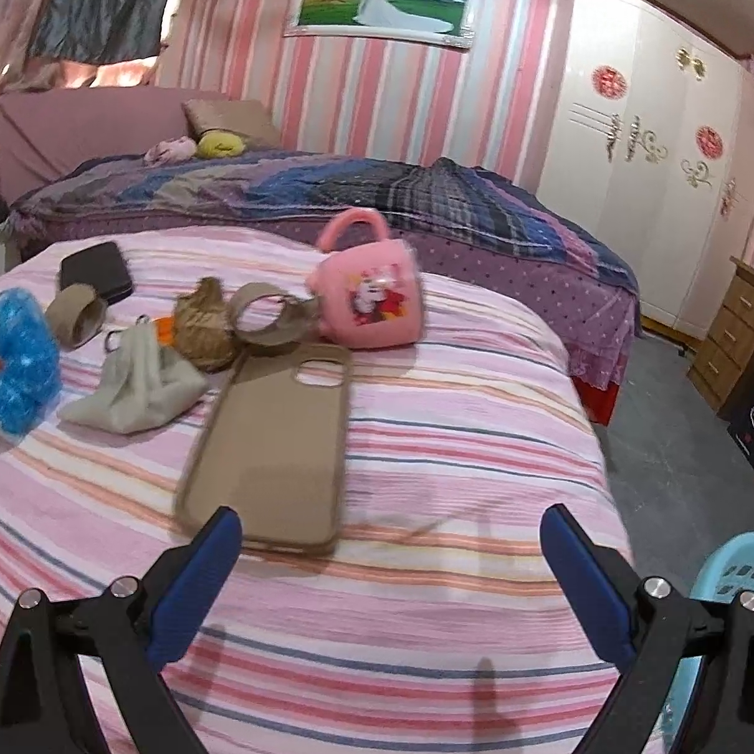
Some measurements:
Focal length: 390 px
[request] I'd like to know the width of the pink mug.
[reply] 7.5 centimeters.
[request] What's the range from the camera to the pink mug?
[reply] 23.9 centimeters.
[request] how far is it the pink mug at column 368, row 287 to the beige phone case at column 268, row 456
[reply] 12.4 centimeters.
